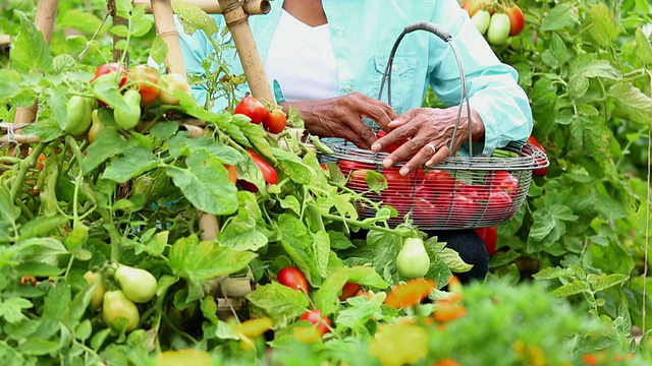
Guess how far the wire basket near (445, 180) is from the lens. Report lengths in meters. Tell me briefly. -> Depth: 2.45 m.
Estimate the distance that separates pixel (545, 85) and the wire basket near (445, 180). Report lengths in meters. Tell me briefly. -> Approximately 0.68 m.
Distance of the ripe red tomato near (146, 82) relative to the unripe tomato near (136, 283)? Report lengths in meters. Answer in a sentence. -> It comes to 0.28 m.
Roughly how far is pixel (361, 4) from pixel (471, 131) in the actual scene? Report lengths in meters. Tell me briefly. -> Estimated: 0.37 m.
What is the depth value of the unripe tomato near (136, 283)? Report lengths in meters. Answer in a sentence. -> It's about 1.95 m away.
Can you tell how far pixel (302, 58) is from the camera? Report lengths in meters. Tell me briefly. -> About 2.72 m from the camera.
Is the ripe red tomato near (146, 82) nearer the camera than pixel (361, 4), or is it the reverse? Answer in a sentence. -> It looks like the ripe red tomato near (146, 82) is nearer.
